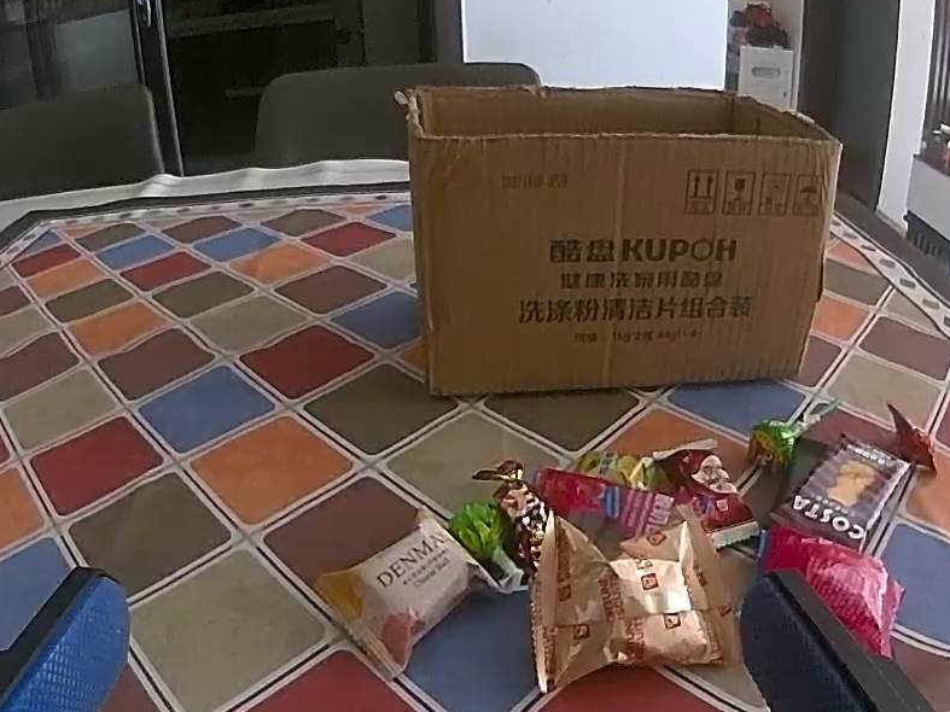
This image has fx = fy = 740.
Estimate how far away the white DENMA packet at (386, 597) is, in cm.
28.9
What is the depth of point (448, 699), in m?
0.253
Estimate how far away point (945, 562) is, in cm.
27.9
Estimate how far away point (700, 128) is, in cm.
46.9
